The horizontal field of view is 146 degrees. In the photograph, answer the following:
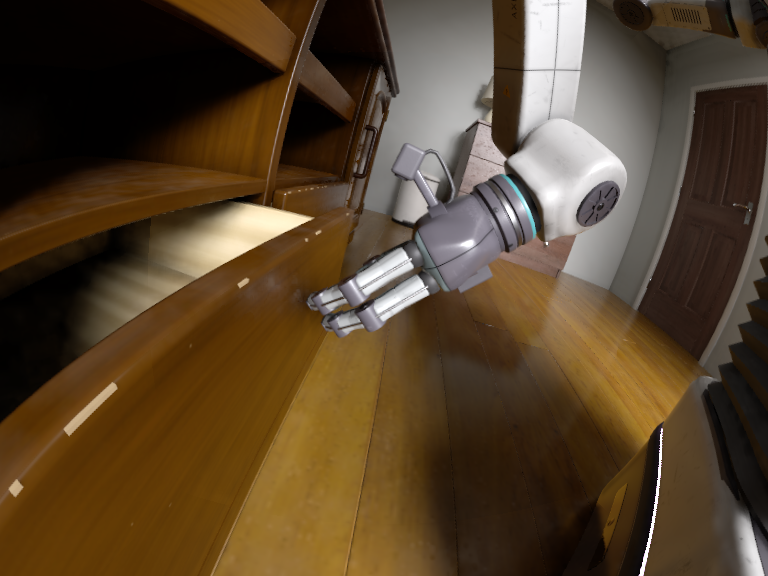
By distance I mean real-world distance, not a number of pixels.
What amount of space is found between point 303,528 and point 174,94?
619 mm

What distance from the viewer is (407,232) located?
1.793m

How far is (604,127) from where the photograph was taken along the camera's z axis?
1.762m

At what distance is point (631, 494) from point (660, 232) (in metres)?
2.528

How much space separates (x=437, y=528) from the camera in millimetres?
268

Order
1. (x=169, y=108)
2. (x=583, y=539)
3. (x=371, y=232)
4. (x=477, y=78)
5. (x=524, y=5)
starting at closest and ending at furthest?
(x=524, y=5) < (x=583, y=539) < (x=169, y=108) < (x=371, y=232) < (x=477, y=78)

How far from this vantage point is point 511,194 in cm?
19.2

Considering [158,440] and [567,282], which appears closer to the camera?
[158,440]

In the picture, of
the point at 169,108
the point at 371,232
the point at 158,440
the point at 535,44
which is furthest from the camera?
the point at 371,232

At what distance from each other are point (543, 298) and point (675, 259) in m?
1.445

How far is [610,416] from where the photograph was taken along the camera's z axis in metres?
0.526

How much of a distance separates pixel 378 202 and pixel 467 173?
770 mm

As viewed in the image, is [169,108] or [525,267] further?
[525,267]

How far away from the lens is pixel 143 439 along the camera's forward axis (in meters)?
0.066

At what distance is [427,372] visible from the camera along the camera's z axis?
56.1 centimetres

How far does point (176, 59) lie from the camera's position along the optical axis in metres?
0.303

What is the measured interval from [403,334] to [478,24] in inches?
95.21

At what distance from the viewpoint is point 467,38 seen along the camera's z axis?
1664mm

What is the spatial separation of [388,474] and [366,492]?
1.65 inches

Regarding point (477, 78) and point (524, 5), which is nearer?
point (524, 5)

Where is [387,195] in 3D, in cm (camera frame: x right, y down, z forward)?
(2.6, -69.5, 218.9)

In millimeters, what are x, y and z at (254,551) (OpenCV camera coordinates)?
(-126, 257, 194)

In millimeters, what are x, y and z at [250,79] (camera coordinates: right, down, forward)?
(-185, -289, 319)
